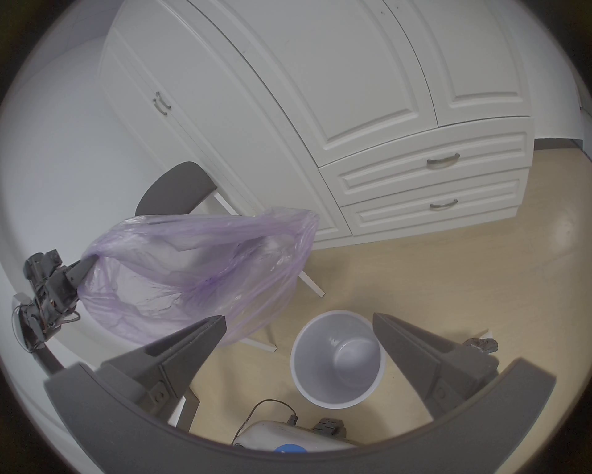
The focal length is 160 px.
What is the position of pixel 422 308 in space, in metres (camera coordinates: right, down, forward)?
(0.433, 0.242, 0.431)

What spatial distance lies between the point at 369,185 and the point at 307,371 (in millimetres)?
607

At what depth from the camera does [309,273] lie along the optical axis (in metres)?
0.833

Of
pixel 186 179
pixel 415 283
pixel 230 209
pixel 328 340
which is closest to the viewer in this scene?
pixel 328 340

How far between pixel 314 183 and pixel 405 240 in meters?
0.480

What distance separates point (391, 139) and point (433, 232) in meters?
0.458

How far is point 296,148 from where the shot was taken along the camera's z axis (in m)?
0.489

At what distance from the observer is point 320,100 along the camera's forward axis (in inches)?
13.92

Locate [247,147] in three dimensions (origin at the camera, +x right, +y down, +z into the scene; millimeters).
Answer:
(-179, -334, 531)

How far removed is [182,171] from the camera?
57.3 cm

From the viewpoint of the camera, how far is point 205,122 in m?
0.475

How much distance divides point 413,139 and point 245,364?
1.112 meters

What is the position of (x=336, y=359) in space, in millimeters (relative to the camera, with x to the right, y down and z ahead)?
(144, 432, 477)

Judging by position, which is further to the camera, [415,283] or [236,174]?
[236,174]

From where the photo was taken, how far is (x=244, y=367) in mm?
632

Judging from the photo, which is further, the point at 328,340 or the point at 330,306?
the point at 330,306

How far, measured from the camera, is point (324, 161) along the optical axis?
1.640 ft

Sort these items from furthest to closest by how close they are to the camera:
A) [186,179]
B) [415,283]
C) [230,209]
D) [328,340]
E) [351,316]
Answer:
1. [230,209]
2. [186,179]
3. [415,283]
4. [328,340]
5. [351,316]

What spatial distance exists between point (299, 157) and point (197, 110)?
43.7 centimetres

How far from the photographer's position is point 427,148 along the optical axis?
343 mm

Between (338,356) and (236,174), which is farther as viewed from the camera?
(236,174)

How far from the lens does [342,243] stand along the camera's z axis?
0.803 meters

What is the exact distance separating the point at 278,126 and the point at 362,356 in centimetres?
80.6
